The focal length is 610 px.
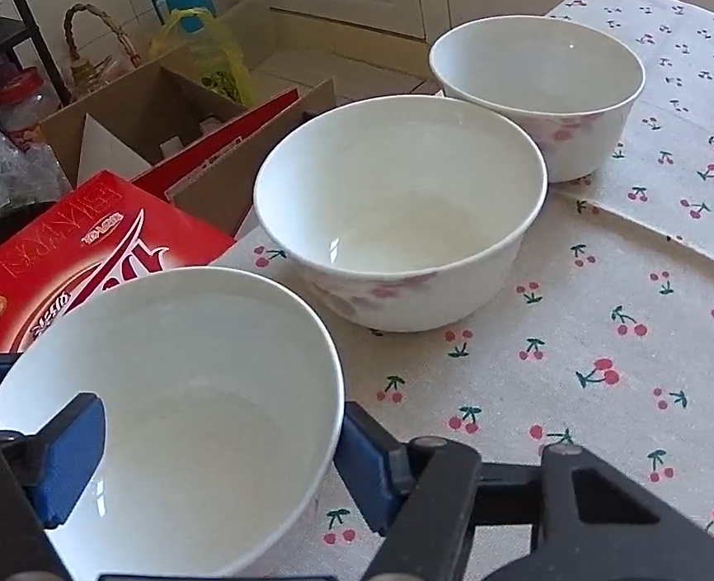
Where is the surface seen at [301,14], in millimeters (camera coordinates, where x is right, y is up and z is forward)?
(-130, 770, 1600)

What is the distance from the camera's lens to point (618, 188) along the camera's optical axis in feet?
0.94

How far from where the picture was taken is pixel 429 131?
26.2cm

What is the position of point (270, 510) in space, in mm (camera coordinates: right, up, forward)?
(-19, -54, 142)

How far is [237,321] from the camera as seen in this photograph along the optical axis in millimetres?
160

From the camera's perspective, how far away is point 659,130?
1.028 ft

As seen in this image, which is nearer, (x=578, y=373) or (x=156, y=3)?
(x=578, y=373)

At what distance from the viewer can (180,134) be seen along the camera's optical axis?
1.05 m

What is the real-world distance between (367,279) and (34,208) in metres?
0.83

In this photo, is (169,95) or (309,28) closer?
(169,95)

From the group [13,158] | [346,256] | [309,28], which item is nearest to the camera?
[346,256]

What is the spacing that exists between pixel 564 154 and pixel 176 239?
357 mm

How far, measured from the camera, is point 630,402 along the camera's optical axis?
211 mm

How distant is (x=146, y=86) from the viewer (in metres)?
0.96

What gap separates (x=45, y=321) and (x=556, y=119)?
424 mm

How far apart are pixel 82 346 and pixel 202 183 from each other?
0.56m

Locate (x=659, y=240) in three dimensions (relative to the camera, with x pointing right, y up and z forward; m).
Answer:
(0.142, 0.021, 0.261)

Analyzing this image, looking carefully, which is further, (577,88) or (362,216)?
(577,88)

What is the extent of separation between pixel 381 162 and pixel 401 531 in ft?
0.70

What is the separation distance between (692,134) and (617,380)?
0.18m

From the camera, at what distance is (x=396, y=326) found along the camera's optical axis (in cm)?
22.8

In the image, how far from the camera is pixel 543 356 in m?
0.23

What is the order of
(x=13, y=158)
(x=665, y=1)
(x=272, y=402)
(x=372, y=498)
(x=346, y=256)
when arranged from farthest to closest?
(x=13, y=158) → (x=665, y=1) → (x=346, y=256) → (x=272, y=402) → (x=372, y=498)
